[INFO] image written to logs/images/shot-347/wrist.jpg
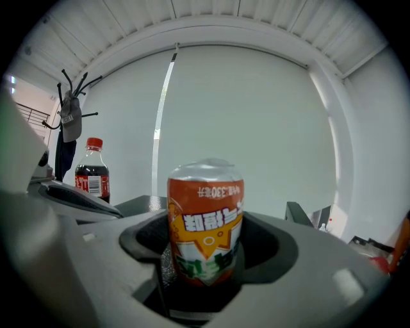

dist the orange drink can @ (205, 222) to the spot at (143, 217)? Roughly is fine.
5 cm

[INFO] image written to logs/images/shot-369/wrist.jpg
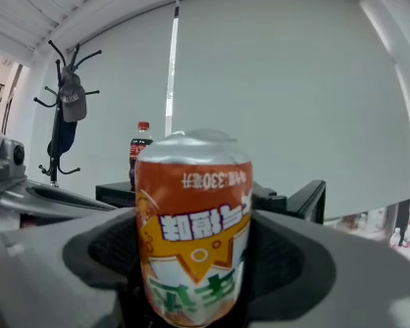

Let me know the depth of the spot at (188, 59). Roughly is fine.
83 cm

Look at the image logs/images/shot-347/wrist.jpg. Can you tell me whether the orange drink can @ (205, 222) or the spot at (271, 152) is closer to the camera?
the orange drink can @ (205, 222)

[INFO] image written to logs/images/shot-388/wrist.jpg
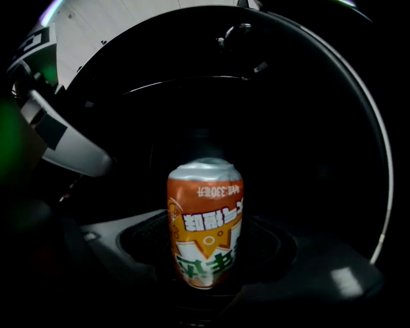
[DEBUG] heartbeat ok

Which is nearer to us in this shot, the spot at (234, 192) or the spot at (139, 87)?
the spot at (234, 192)

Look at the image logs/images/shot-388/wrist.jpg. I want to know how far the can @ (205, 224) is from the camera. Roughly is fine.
5 cm

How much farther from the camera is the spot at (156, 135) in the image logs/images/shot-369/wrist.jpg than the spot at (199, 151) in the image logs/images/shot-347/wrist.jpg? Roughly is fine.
29 cm

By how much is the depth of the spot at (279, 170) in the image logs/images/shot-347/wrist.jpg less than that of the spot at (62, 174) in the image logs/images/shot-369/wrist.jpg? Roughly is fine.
56 cm

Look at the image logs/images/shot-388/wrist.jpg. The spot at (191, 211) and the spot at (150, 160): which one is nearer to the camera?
the spot at (191, 211)

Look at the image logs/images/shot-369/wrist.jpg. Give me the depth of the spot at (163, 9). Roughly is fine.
87 cm

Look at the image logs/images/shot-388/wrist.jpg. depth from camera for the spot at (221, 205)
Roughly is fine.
6 cm

